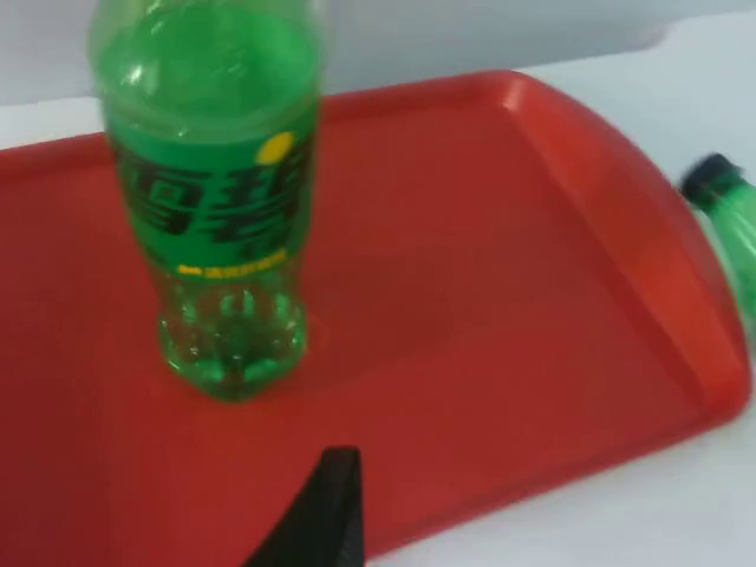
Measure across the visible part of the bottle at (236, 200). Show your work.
True size ~ 5.7 cm
Edge pixels: (124, 200), (310, 200)
Apparent size = 310 - 124 = 186 px
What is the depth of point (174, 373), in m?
0.323
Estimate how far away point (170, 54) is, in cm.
17.7
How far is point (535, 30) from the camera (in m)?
0.501
